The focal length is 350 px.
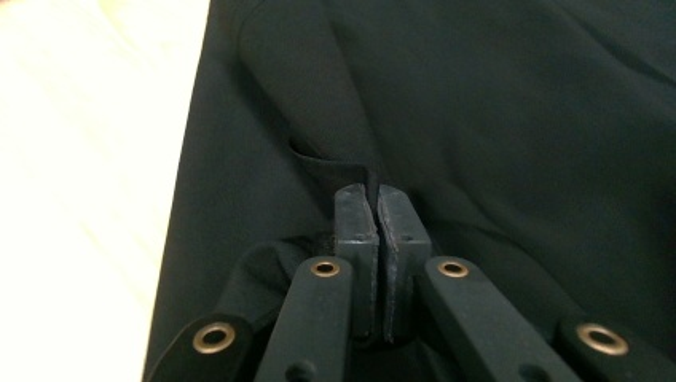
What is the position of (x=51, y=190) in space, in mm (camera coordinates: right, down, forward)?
(-129, 0, 156)

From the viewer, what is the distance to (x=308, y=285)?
2.56 inches

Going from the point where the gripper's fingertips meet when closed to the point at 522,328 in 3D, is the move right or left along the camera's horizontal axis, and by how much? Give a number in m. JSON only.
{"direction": "right", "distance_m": 0.020}

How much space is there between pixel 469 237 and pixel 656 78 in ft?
0.443

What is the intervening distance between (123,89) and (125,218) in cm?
7.5

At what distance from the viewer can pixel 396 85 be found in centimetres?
17.6

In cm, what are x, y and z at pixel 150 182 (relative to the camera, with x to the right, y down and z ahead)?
(-8.4, -0.4, 15.6)

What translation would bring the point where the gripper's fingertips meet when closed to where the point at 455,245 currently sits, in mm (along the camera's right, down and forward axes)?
(35, 14, 15)

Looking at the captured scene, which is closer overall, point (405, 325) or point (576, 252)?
point (405, 325)

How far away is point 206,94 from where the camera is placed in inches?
6.78

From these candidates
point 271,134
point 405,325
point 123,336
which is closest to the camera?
point 405,325

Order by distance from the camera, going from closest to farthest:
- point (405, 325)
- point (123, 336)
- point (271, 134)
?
1. point (405, 325)
2. point (123, 336)
3. point (271, 134)

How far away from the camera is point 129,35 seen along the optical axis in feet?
0.645

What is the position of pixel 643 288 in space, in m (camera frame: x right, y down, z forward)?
(0.103, 0.033, 0.116)

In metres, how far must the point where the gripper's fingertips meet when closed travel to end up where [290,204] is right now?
0.037

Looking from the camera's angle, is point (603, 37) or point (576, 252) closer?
point (576, 252)

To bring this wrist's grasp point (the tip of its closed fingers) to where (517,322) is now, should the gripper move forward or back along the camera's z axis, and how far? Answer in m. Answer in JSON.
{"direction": "back", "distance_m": 0.057}

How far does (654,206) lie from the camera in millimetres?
135

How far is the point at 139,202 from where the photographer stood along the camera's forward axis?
152mm

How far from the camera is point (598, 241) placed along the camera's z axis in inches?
5.06

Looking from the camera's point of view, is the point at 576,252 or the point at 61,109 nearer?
the point at 576,252

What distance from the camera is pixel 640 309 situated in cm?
11.2

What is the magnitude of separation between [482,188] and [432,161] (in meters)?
0.024

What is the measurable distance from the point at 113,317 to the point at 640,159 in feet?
0.737

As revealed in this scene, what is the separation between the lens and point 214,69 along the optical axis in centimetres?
18.0

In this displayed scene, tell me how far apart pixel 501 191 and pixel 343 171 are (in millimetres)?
71

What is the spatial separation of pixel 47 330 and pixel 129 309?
0.035m
